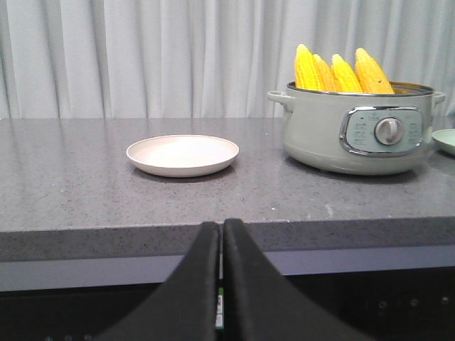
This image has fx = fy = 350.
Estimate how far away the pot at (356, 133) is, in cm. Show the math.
True size ≈ 12.2 cm
Edge pixels: (356, 93), (356, 174)
Size in pixels = 174 - 93 = 81 px
Distance from the camera = focal length × true size / size in pixels = 350 × 12.2 / 81 = 52.7 cm
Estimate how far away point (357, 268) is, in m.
0.468
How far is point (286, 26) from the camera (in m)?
0.968
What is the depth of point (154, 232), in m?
0.417
